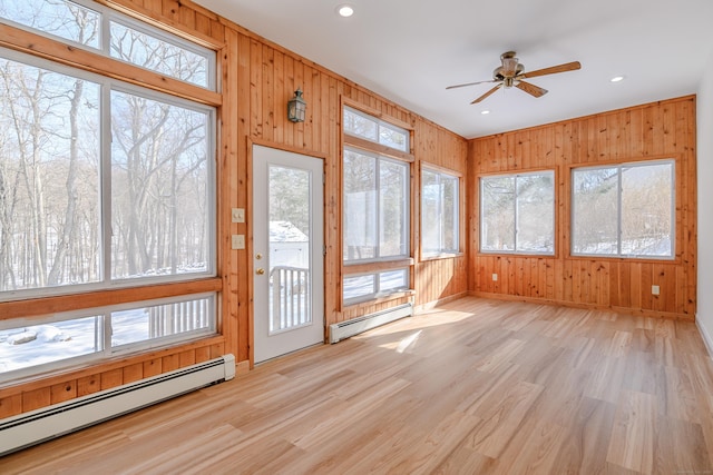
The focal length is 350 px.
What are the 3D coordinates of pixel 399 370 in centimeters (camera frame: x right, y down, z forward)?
(39, 120, 319)

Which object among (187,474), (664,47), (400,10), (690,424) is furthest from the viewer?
(664,47)

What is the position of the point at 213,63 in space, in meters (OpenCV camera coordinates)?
(-1.21, -1.47, 3.00)

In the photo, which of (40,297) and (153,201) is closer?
(40,297)

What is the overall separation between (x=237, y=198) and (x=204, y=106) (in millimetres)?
802

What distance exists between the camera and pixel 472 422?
2.33 meters

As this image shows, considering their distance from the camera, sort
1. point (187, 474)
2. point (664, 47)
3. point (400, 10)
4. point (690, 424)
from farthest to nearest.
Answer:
point (664, 47) > point (400, 10) > point (690, 424) > point (187, 474)

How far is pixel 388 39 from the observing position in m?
3.34

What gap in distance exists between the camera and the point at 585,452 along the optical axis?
79.0 inches

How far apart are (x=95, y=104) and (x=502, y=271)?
6.23 meters

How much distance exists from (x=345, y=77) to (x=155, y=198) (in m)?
2.58

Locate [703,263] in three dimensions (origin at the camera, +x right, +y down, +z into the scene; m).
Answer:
(4.12, 0.30, 4.21)

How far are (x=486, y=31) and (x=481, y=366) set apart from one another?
3.06 metres

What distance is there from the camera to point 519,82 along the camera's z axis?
3.74 m

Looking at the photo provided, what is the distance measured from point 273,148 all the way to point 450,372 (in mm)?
2641

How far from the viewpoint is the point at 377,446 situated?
6.82 feet

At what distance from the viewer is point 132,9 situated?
2.48m

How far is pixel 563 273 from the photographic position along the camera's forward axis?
5.86 m

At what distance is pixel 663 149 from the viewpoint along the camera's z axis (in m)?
5.00

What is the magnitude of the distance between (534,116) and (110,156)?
5633 mm

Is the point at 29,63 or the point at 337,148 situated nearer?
the point at 29,63

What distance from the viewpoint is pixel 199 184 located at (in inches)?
115
